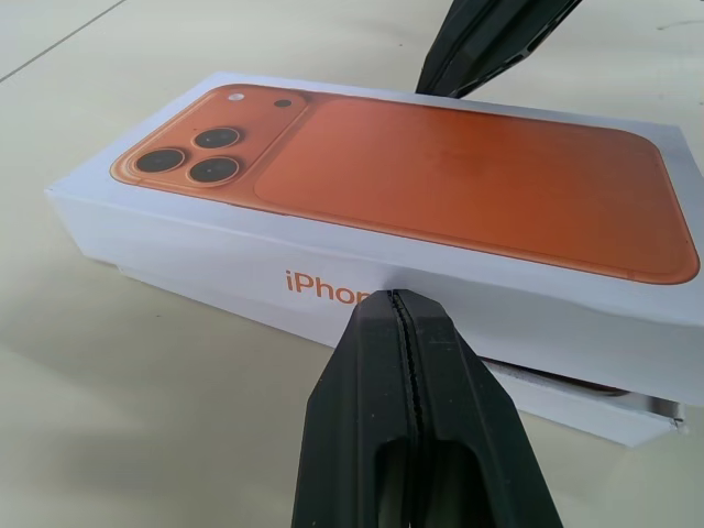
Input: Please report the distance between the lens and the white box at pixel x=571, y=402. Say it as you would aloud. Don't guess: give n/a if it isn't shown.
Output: Four inches.
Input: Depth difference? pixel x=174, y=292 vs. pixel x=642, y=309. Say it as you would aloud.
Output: Two inches.
